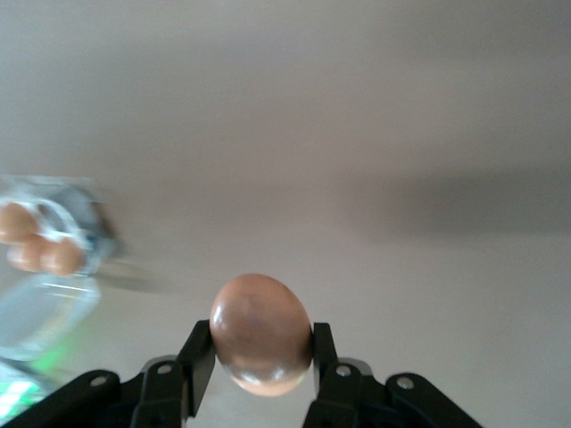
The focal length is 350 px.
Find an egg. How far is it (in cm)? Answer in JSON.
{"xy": [260, 333], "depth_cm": 14.5}
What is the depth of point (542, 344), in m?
0.296
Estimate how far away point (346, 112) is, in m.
0.234
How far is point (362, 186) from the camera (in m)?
0.262
